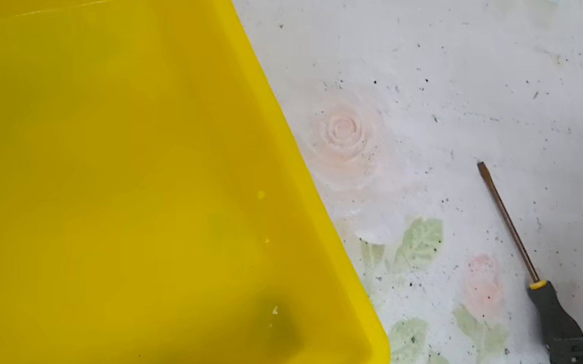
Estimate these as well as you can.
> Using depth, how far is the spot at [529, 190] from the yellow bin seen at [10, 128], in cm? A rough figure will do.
37 cm.
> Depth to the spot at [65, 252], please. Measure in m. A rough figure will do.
0.24 m.
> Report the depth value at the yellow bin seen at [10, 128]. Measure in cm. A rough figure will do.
24 cm.
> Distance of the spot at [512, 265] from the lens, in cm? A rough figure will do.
36 cm.
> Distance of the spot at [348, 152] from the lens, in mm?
324 mm.
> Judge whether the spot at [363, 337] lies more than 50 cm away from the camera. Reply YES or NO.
NO.
